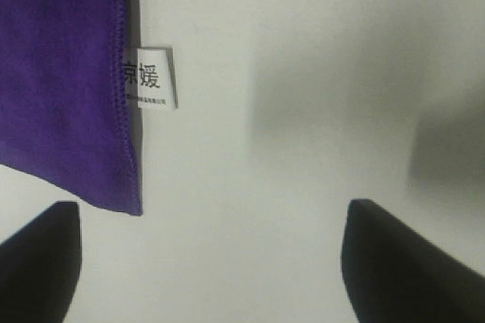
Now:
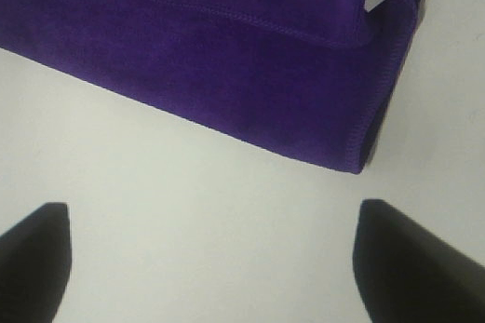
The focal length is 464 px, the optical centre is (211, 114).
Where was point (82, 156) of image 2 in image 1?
out of view
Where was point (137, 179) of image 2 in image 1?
out of view
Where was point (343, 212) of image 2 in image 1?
out of view
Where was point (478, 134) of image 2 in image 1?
out of view
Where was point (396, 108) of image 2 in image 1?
out of view
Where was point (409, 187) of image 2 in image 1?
out of view
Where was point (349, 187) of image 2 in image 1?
out of view
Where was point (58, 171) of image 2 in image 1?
out of view
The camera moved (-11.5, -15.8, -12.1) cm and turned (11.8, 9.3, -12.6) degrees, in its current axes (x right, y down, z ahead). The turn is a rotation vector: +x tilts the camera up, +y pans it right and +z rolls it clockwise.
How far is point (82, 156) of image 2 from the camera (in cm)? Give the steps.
In image 1: out of view, so can't triangulate
Estimated depth ≈ 36.3 cm
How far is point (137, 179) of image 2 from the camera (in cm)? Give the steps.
In image 1: out of view, so can't triangulate
Estimated depth ≈ 34.4 cm
